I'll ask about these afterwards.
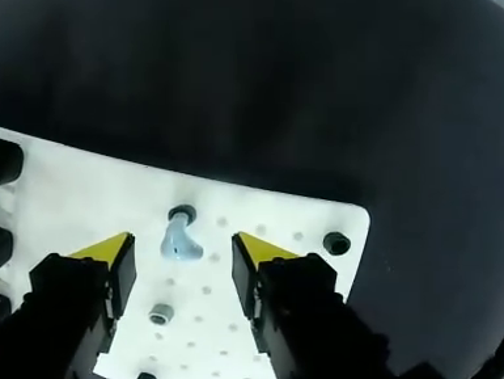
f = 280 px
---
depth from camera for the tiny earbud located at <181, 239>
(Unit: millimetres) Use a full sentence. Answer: The camera sees the tiny earbud located at <181, 239> at a depth of 110 mm.
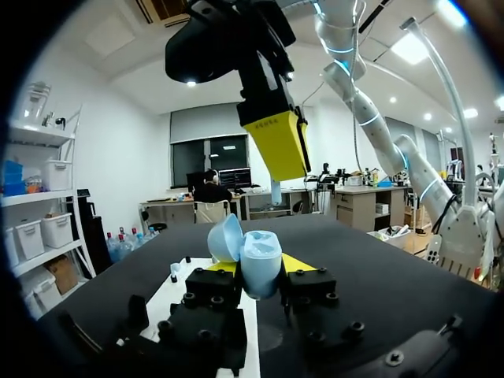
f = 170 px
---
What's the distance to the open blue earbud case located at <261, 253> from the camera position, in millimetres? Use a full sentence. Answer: The depth at the open blue earbud case located at <261, 253> is 89 mm.
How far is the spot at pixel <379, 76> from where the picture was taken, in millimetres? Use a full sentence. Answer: From the lens, the spot at pixel <379, 76> is about 1510 mm away.
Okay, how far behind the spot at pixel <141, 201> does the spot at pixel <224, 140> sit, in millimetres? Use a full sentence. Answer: The distance from the camera to the spot at pixel <224, 140> exceeds that to the spot at pixel <141, 201> by 748 mm.
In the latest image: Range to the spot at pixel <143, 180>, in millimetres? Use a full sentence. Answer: The z-distance from the camera to the spot at pixel <143, 180> is 2317 mm.
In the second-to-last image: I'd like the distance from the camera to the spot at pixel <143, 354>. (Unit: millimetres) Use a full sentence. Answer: The camera is separated from the spot at pixel <143, 354> by 144 mm.
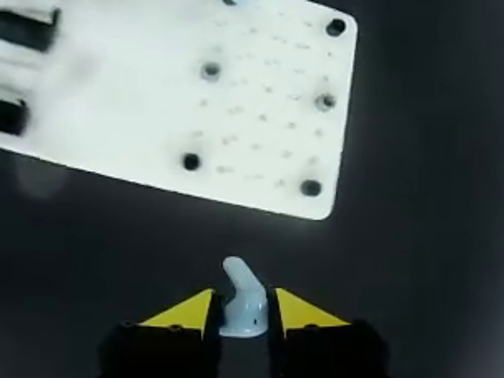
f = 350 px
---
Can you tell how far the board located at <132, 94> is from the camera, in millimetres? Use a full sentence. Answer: The range from the camera to the board located at <132, 94> is 213 mm.
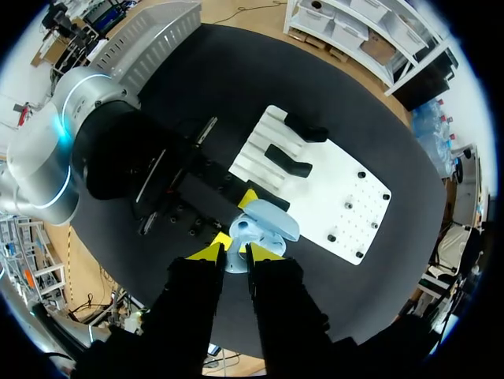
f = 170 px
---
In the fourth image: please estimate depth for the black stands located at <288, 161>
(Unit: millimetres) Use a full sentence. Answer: Seen from the camera, the black stands located at <288, 161> lie at a depth of 227 mm.
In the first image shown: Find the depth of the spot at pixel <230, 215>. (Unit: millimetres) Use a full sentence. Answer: Seen from the camera, the spot at pixel <230, 215> lies at a depth of 140 mm.
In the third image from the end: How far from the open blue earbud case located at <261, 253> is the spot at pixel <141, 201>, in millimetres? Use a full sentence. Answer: Measured in 3D, the distance from the spot at pixel <141, 201> to the open blue earbud case located at <261, 253> is 2902 mm.
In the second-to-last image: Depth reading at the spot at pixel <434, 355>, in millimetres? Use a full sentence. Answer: From the lens, the spot at pixel <434, 355> is about 270 mm away.
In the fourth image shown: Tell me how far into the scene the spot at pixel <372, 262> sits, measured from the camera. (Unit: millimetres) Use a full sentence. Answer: The spot at pixel <372, 262> sits 232 mm from the camera.
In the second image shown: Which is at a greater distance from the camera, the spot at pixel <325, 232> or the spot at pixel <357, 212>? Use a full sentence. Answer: Comparing the spot at pixel <357, 212> and the spot at pixel <325, 232>, the more distant object is the spot at pixel <357, 212>.
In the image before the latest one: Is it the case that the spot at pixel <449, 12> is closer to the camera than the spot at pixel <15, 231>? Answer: no
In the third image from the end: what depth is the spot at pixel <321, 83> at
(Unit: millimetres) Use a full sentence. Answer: Measured from the camera, the spot at pixel <321, 83> is 2156 mm away.
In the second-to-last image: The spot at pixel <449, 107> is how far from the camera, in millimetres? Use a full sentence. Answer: The distance from the camera to the spot at pixel <449, 107> comes out to 267 mm.
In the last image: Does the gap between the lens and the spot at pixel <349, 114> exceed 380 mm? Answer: no
